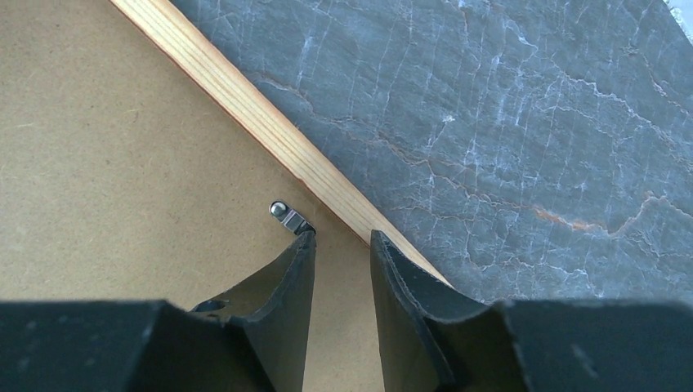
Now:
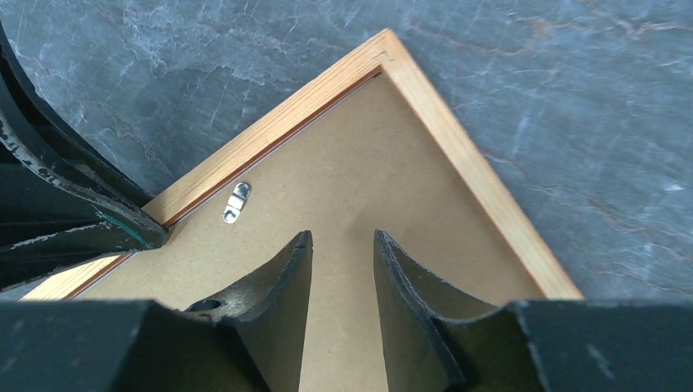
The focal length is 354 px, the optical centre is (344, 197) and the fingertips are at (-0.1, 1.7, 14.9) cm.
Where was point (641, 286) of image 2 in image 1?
[427, 217]
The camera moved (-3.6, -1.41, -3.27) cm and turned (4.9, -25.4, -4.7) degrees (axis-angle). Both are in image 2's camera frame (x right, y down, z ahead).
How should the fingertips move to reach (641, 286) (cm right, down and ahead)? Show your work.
Same point in image 1: (427, 217)
Lens distortion: small, but the shift is too small to rely on once the turn is undone
Estimated depth ≈ 18.0 cm
Right of the camera ≈ 15.3 cm
Down from the camera ≈ 4.6 cm
From the fingertips = (right, down, depth) − fingertips = (15.3, 4.6, 18.0) − (-0.1, 1.7, 14.9) = (15.4, 2.9, 3.1) cm
Between the fingers? no
